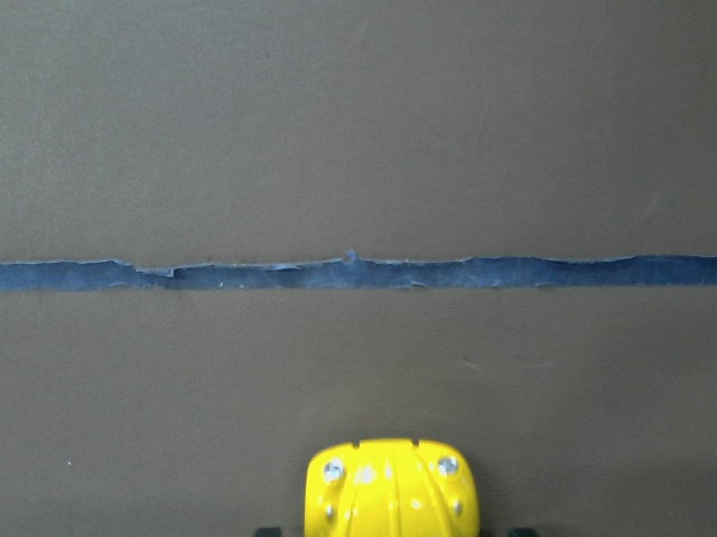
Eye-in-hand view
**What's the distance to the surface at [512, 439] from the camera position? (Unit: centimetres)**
16.2

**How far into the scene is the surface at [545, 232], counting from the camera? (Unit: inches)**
6.6

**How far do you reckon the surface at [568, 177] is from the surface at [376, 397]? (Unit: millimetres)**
93

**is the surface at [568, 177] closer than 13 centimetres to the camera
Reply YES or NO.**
NO

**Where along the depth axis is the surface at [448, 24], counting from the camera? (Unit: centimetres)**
17.0

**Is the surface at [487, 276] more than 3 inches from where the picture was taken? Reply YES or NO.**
YES

